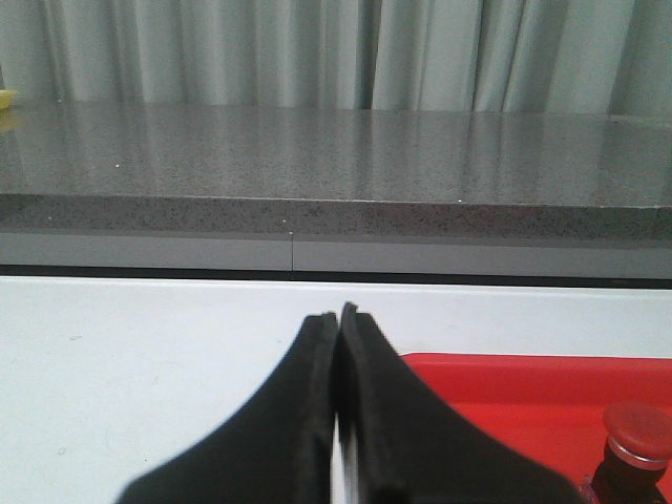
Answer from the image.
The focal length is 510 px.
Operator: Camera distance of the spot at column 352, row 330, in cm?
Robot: The depth is 11.0 centimetres.
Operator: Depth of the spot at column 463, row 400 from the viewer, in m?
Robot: 0.389 metres or so.
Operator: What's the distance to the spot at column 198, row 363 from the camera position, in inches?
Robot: The spot at column 198, row 363 sits about 17.1 inches away.
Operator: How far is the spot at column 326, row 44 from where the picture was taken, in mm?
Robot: I'd estimate 1113 millimetres.
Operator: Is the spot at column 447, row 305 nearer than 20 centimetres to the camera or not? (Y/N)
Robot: N.
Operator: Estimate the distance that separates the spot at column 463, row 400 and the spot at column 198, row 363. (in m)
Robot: About 0.216 metres, straight-line.
